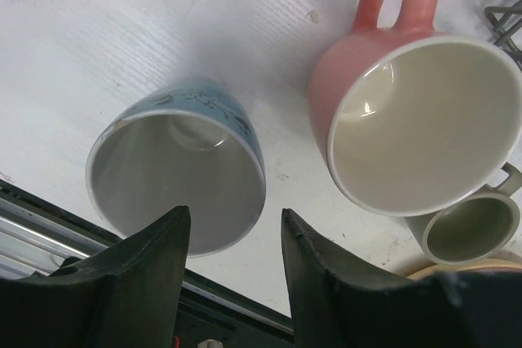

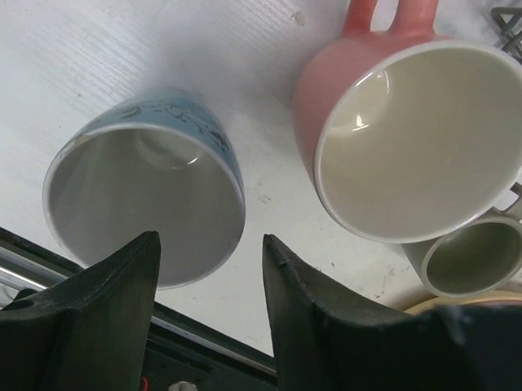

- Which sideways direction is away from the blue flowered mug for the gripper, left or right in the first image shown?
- right
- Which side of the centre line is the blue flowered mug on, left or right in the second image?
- left
